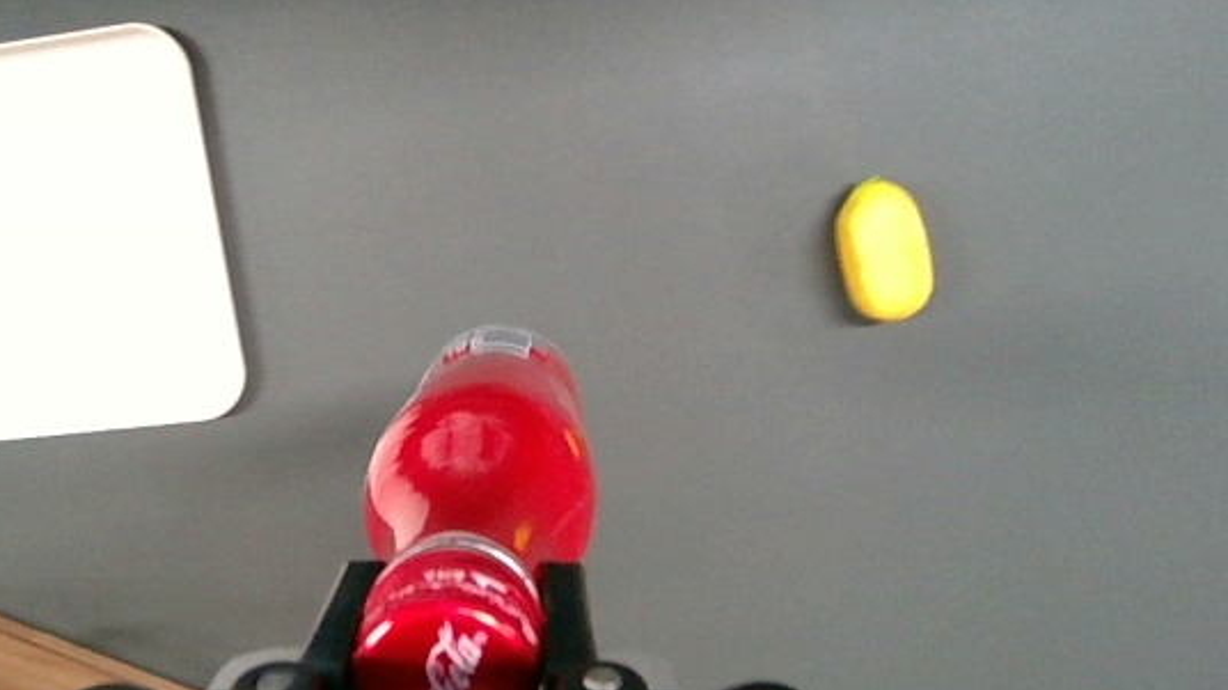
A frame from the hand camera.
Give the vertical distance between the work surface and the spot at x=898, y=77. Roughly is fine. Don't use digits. Zero millimetres
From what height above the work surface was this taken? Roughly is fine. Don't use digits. Five hundred seventy-eight millimetres
